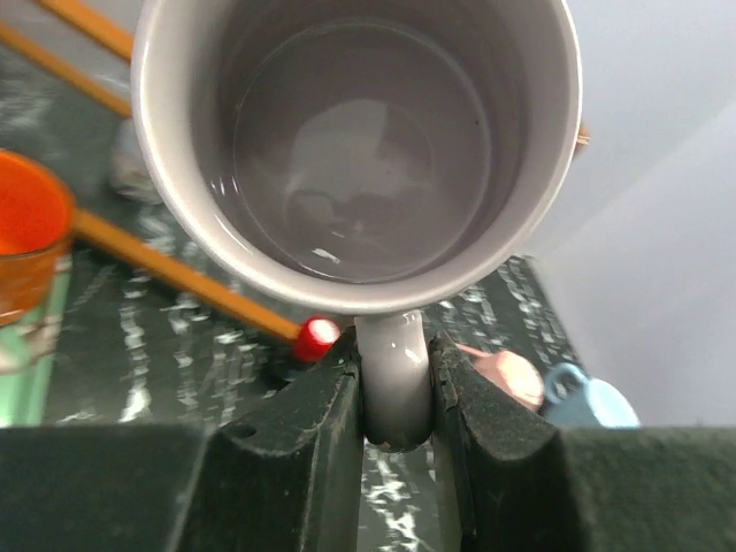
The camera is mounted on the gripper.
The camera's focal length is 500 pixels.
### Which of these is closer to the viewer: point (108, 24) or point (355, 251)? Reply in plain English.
Point (355, 251) is nearer the lens.

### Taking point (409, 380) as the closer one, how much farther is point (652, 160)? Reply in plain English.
by 73 cm

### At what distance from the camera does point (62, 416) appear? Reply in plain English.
Its depth is about 34 cm.

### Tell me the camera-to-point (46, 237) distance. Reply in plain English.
It's about 35 cm away.

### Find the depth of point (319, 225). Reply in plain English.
The depth is 14 cm.

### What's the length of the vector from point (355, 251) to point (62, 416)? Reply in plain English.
Close to 30 cm.

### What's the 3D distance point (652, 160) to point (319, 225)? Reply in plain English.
About 90 cm.

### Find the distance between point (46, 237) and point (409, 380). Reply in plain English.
~32 cm

